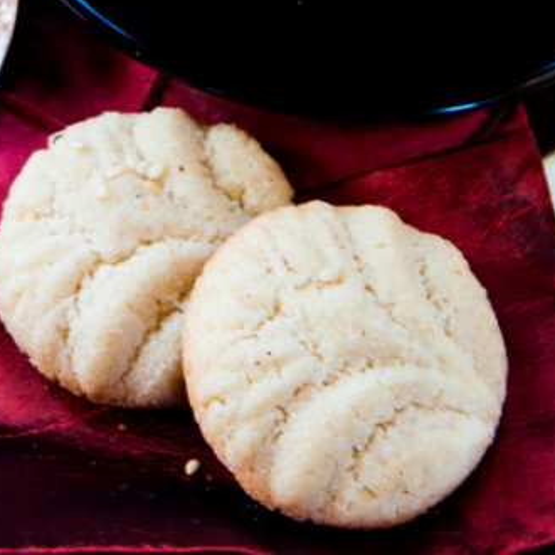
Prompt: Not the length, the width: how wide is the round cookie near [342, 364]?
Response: About 2.2 in

